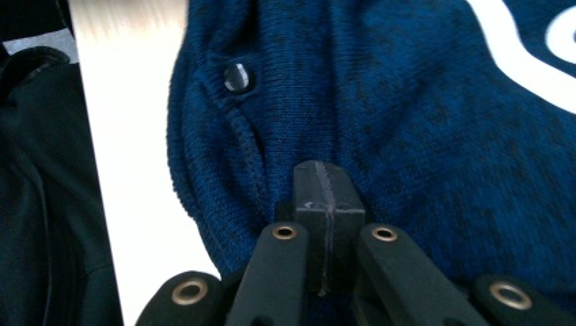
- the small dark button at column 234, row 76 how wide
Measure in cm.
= 1.2
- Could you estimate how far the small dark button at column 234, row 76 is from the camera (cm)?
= 13.7
